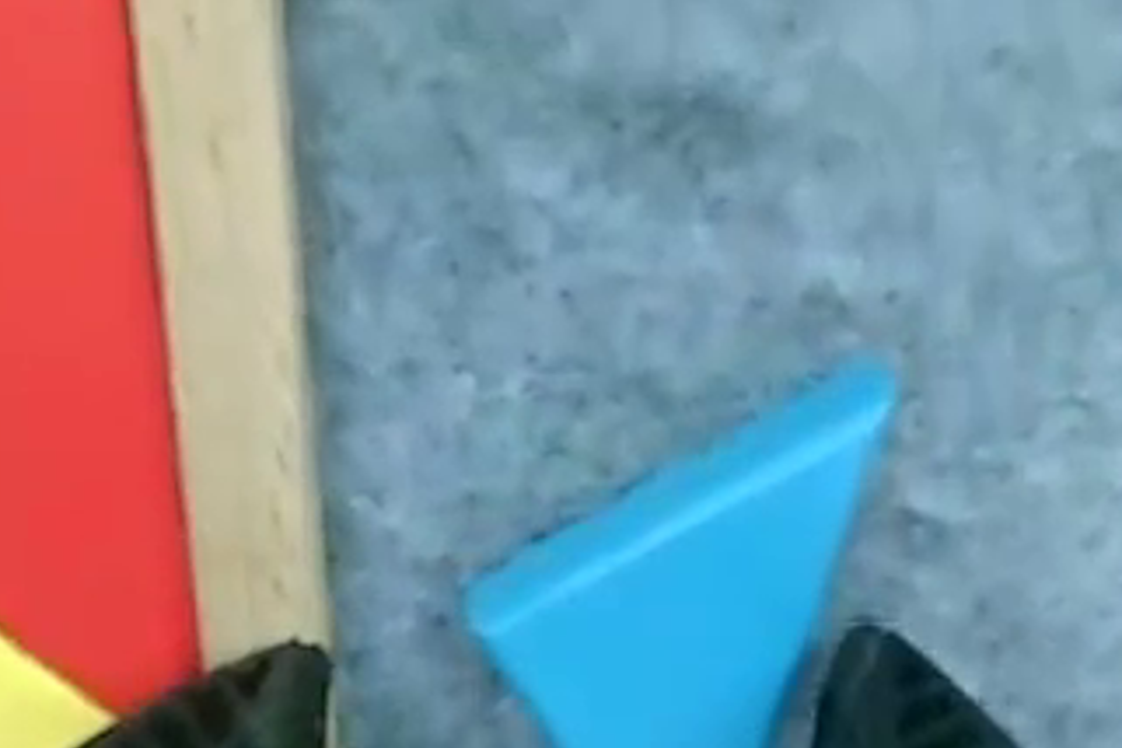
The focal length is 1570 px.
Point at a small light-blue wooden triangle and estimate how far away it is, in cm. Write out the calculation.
Pixel: (648, 630)
Opposite edges: (519, 553), (801, 655)
Apparent size = √((801 - 519)² + (655 - 553)²) = 300 px
Physical size ≈ 2.2 cm
Depth = focal length × physical size / apparent size = 1570 × 2.2 / 300 = 11.5 cm
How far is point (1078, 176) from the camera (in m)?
0.110
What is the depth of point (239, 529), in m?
0.113
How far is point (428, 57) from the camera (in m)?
0.109
